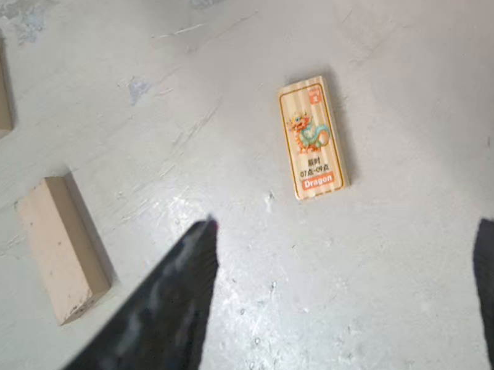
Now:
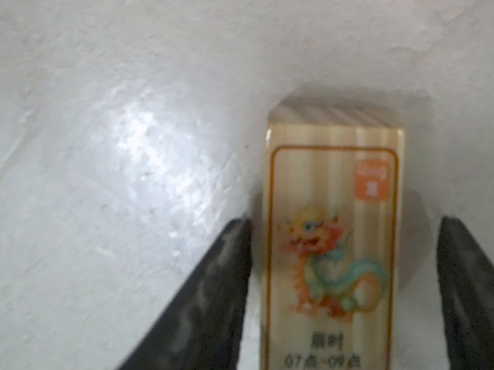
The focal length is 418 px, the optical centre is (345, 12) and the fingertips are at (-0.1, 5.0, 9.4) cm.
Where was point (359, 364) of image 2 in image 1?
[328, 168]
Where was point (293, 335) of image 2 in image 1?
[301, 163]
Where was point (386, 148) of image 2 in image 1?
[316, 83]
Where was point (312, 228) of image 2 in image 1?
[298, 120]
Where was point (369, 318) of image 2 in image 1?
[327, 148]
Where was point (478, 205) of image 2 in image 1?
[388, 122]
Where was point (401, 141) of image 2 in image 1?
[321, 80]
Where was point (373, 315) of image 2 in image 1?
[328, 146]
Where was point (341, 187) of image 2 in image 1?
[304, 102]
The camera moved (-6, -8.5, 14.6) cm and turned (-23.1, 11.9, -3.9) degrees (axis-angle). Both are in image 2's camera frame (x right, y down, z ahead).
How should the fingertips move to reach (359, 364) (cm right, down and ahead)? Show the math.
Same point in image 1: (328, 168)
Lens distortion: small
Without the rotation = (328, 168) rotated by (23.1, -11.9, 3.9) degrees = (237, -10)
Parallax in y = -10 - 364 = -374 px
Pixels from centre = -10 - 12 = -22 px
Depth = (focal length * move down - pixels from centre * move ahead) / parallax = (418 * (-8.5) - (-22) * 14.6) / (-374) = (-3553 - (-321.2)) / (-374) = -3231.8 / (-374) = 8.6 cm
Right of the camera ~ 0.3 cm
Down from the camera ~ 6.8 cm
From the fingertips = (right, down, depth) - fingertips = (0.3, 6.8, 8.6) - (-0.1, 5.0, 9.4) = (0.4, 1.8, -0.8) cm
Would the fingertips close on that exact spot? maybe
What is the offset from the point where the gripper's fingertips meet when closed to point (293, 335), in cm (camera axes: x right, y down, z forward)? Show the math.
Same point in image 1: (301, 163)
Lens distortion: small
Without the rotation = (301, 163) rotated by (23.1, -11.9, 3.9) degrees = (210, -16)
Parallax in y = -16 - 335 = -351 px
Pixels from centre = -16 - 12 = -28 px
Depth = (focal length * move down - pixels from centre * move ahead) / parallax = (418 * (-8.5) - (-28) * 14.6) / (-351) = (-3553 - (-408.8)) / (-351) = -3144.2 / (-351) = 9.0 cm
Right of the camera ~ -1.1 cm
Down from the camera ~ 6.5 cm
From the fingertips = (right, down, depth) - fingertips = (-1.1, 6.5, 9.0) - (-0.1, 5.0, 9.4) = (-1.0, 1.5, -0.4) cm
Would the fingertips close on that exact spot? maybe
